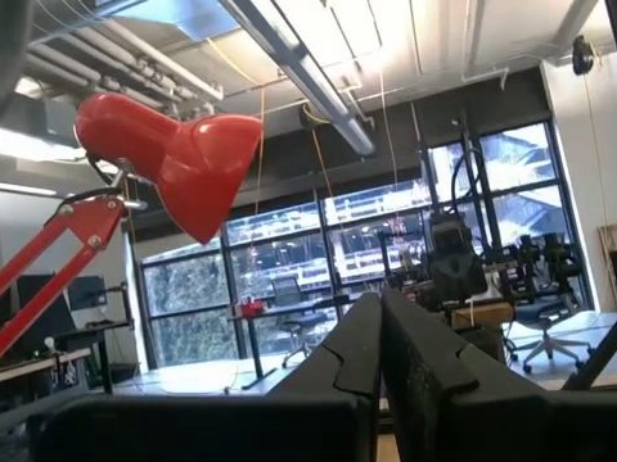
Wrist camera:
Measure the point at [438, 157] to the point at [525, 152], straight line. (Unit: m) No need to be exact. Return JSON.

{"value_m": 1.0}

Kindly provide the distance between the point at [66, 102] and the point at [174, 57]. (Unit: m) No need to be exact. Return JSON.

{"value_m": 1.1}

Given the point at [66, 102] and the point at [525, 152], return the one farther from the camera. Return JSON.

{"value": "point at [525, 152]"}

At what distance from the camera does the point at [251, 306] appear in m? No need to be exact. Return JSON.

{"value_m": 5.3}

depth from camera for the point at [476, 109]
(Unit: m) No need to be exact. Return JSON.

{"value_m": 4.8}

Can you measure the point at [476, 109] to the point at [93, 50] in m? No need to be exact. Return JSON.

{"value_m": 3.9}

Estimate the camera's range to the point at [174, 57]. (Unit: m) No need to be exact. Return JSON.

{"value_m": 3.8}

